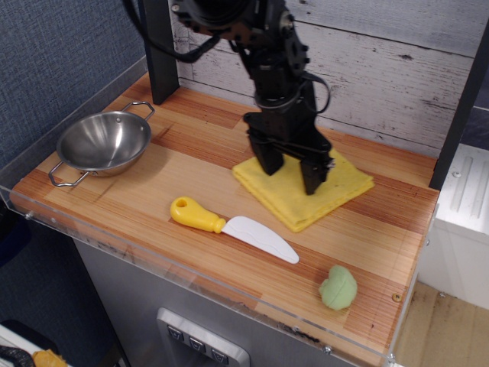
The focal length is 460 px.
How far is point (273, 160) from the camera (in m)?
0.491
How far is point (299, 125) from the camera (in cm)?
43.0
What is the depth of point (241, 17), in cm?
29.5
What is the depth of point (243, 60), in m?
0.383
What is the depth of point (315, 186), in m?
0.450
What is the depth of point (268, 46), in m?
0.357
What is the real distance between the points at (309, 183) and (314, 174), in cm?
1.6
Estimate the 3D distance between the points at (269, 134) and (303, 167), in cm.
4.5
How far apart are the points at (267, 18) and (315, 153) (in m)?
0.138
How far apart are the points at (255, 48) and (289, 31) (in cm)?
5.3
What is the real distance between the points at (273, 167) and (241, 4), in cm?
22.9
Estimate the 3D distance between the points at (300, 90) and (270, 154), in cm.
9.2
